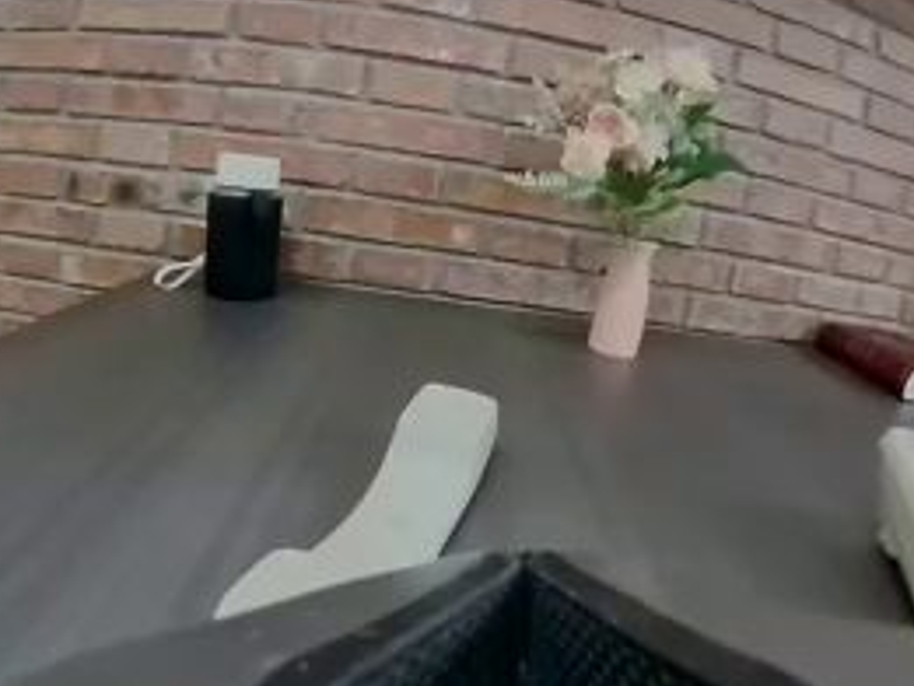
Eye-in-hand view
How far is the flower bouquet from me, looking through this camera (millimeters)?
About 442 millimetres.

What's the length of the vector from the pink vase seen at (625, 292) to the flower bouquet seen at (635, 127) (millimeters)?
About 191 millimetres.

